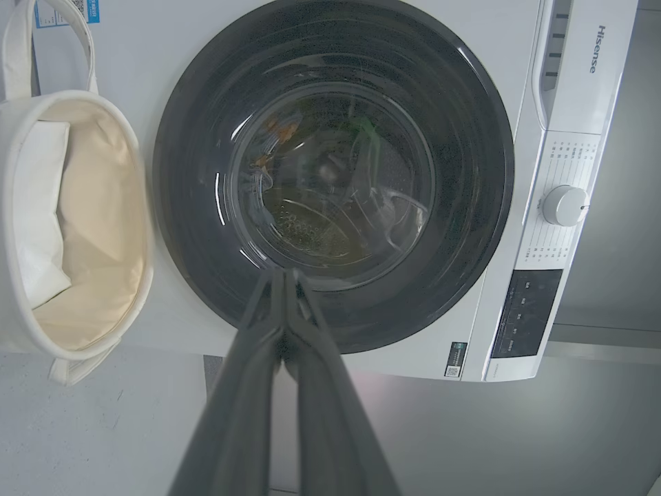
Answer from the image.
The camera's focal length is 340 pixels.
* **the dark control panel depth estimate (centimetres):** 56.3
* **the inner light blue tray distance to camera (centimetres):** Can't see any inner light blue tray.
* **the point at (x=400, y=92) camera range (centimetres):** 45.4
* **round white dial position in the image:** (x=564, y=206)
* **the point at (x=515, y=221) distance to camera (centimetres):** 51.1
